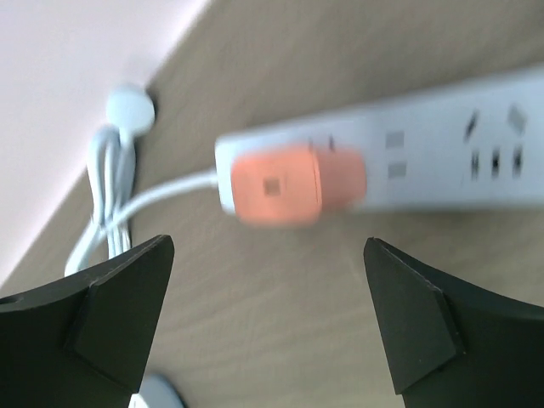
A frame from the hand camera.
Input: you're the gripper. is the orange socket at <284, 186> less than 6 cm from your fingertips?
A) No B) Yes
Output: B
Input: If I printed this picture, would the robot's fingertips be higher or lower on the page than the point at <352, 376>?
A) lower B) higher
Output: B
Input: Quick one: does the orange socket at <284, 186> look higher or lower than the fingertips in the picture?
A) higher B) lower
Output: A
